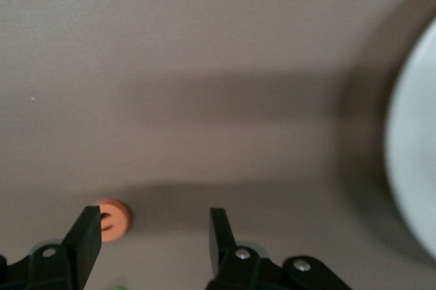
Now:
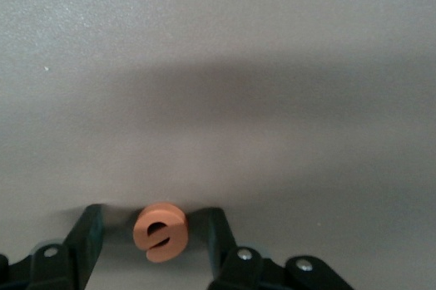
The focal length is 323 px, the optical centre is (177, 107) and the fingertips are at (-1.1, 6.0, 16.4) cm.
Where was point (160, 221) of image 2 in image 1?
[107, 212]
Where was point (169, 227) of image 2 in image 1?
[113, 217]
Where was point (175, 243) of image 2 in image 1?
[116, 229]
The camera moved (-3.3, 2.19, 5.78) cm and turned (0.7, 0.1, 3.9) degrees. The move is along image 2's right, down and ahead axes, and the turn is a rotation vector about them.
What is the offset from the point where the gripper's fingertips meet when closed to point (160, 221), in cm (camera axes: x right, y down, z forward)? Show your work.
Same point in image 1: (107, 212)
Lens distortion: small
Without the rotation = (107, 212) rotated by (-0.7, -0.1, -3.9) degrees = (114, 221)
Parallax in x = 114 − 160 = -46 px
Pixels from centre = 114 − 177 = -63 px
Depth = (focal length × move right − pixels from centre × move ahead) ÷ parallax = (323 × (-3.3) − (-63) × 5.78) ÷ (-46) = (-1065.9 − (-364.14)) ÷ (-46) = -701.76 ÷ (-46) = 15.3 cm
Right of the camera = (x − centre x) × depth ÷ focal length = (160 − 177) × 15.3 ÷ 323 = -0.8 cm
Down from the camera = (y − centre y) × depth ÷ focal length = (221 − 107) × 15.3 ÷ 323 = 5.4 cm
From the fingertips = (right, down, depth) − fingertips = (-0.8, 5.4, 15.3) − (-1.1, 6.0, 16.4) = (0.3, -0.6, -1.1) cm
Between the fingers? yes
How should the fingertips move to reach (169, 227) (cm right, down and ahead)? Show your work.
Same point in image 1: (113, 217)
Lens distortion: small
Without the rotation = (113, 217) rotated by (-0.7, -0.1, -3.9) degrees = (120, 226)
Parallax in x = 120 − 169 = -49 px
Pixels from centre = 120 − 177 = -57 px
Depth = (focal length × move right − pixels from centre × move ahead) ÷ parallax = (323 × (-3.3) − (-57) × 5.78) ÷ (-49) = (-1065.9 − (-329.46)) ÷ (-49) = -736.44 ÷ (-49) = 15.0 cm
Right of the camera = (x − centre x) × depth ÷ focal length = (169 − 177) × 15.0 ÷ 323 = -0.4 cm
Down from the camera = (y − centre y) × depth ÷ focal length = (227 − 107) × 15.0 ÷ 323 = 5.6 cm
From the fingertips = (right, down, depth) − fingertips = (-0.4, 5.6, 15.0) − (-1.1, 6.0, 16.4) = (0.7, -0.4, -1.4) cm
Between the fingers? yes
